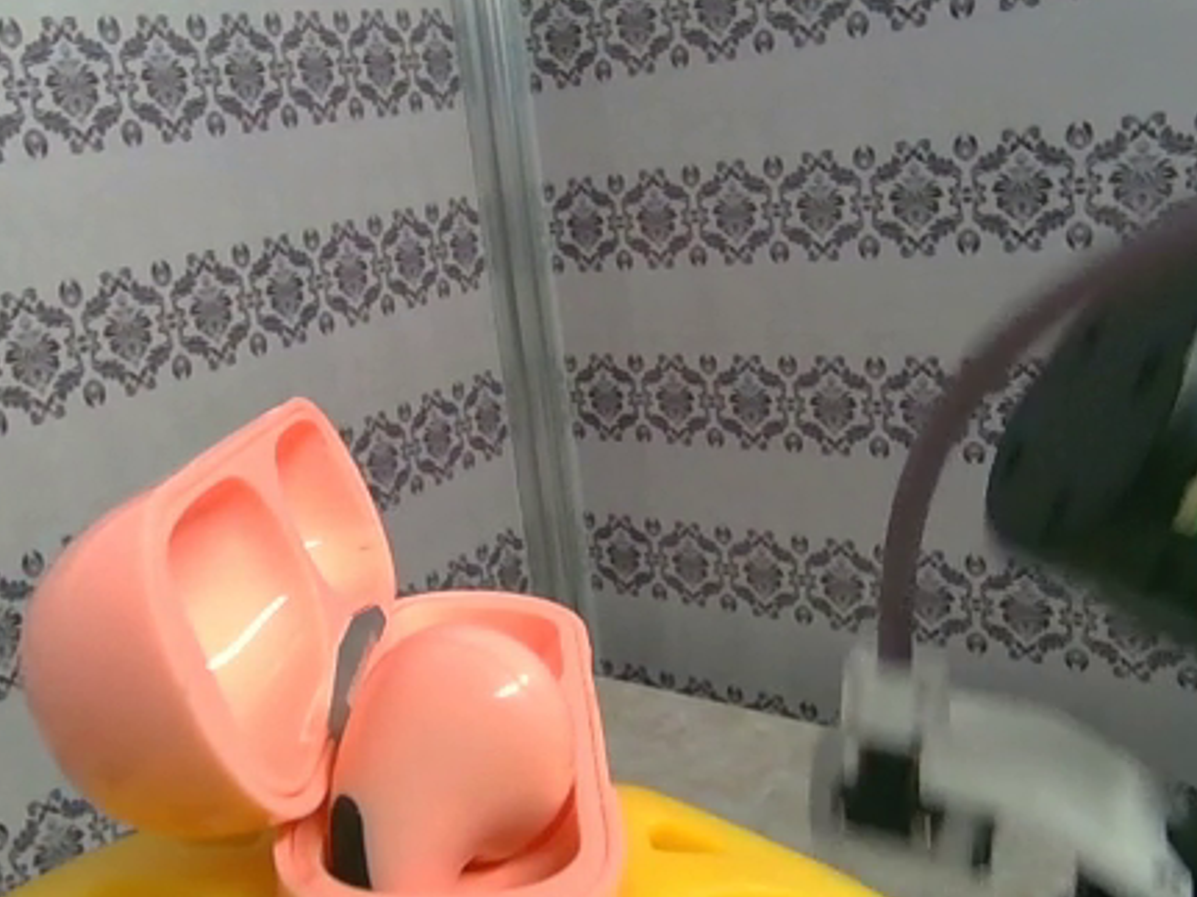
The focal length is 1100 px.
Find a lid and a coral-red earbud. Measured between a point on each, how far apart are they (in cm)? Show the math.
Lid: at (137, 698), depth ≈ 5.7 cm
Coral-red earbud: at (451, 767), depth ≈ 6.5 cm
Offset across the image ≈ 1.7 cm
Depth offset = 6.5 − 5.7 = 0.8 cm
Distance = √(offset across the image² + depth offset²) = √(1.7² + 0.8²) = 1.9 cm
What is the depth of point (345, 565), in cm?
10.0
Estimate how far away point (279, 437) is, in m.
0.093
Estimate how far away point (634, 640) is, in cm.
90.5
